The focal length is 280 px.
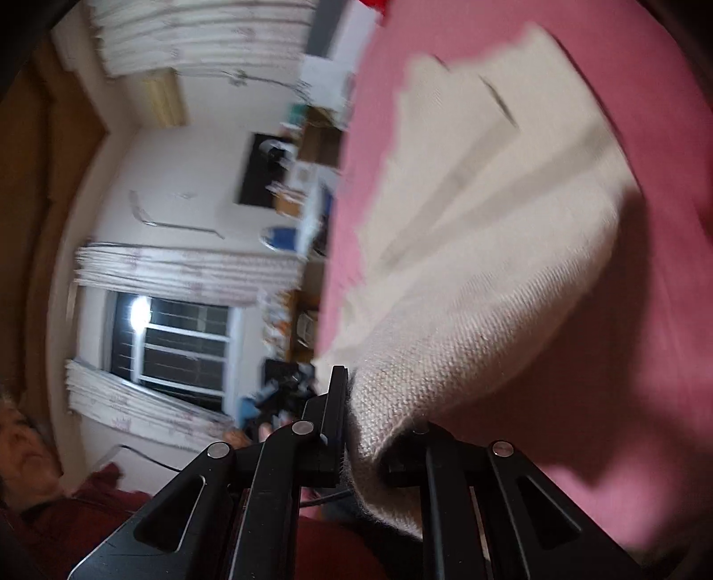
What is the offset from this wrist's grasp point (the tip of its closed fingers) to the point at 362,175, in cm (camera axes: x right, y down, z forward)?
(1.6, -37.7, 55.3)

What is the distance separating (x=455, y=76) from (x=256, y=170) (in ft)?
7.691

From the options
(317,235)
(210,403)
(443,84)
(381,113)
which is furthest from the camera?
(210,403)

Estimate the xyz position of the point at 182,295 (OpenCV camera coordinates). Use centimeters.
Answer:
(-143.2, -6.0, 193.3)

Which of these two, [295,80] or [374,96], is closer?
[374,96]

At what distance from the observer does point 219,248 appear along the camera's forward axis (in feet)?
6.918

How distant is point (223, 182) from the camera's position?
7.009 feet

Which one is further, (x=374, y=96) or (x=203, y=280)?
(x=203, y=280)

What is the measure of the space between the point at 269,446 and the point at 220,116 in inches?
120.15

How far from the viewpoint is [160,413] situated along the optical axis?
1.796 m

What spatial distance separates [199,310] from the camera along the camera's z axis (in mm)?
2161

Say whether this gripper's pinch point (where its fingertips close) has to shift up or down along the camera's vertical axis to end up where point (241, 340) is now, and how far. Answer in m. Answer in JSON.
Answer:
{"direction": "down", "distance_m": 0.279}

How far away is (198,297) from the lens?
1.984m

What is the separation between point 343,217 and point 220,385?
2053mm

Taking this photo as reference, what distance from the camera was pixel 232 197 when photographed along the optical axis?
85.02 inches

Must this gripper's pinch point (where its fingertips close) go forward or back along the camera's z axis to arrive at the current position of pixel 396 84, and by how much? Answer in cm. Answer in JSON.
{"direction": "forward", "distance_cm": 37.7}

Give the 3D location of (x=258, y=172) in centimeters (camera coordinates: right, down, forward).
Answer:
(-88.3, -117.0, 217.3)

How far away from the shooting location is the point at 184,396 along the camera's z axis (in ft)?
6.767

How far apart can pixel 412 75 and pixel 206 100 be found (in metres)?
2.530

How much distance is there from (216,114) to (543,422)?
310.1 centimetres

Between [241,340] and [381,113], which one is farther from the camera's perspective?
[241,340]

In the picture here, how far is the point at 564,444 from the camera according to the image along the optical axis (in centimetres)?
11.4

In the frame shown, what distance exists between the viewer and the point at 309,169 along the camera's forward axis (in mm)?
2017

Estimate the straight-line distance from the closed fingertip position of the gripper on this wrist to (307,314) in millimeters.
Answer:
1818

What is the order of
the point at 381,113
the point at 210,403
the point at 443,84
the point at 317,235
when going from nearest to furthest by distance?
the point at 443,84 → the point at 381,113 → the point at 317,235 → the point at 210,403

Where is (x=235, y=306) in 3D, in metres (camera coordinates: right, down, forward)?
(-1.017, 0.032, 2.158)

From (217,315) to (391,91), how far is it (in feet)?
7.267
